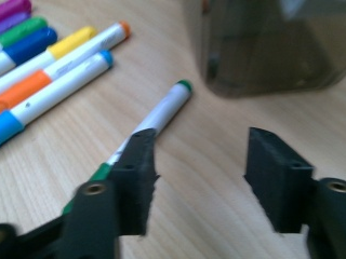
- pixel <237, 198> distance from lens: 15 cm
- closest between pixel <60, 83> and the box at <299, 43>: the box at <299, 43>
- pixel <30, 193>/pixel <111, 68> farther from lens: pixel <111, 68>
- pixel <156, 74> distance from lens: 21 cm
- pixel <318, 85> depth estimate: 19 cm
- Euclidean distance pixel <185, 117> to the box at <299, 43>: 9 cm
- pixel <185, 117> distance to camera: 18 cm
